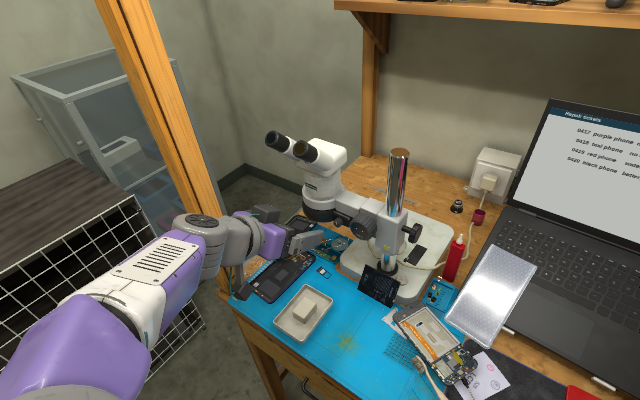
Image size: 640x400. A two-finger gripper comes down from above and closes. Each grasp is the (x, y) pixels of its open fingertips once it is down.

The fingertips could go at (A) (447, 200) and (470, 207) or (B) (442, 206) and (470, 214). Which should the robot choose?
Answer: B

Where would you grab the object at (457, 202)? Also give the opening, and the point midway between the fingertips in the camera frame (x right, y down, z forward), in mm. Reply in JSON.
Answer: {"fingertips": [[444, 205], [468, 212]], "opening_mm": 64, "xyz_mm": [370, 24, 887]}

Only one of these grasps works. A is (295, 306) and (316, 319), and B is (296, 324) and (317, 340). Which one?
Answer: A

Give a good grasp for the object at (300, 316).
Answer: [[291, 325], [317, 299]]

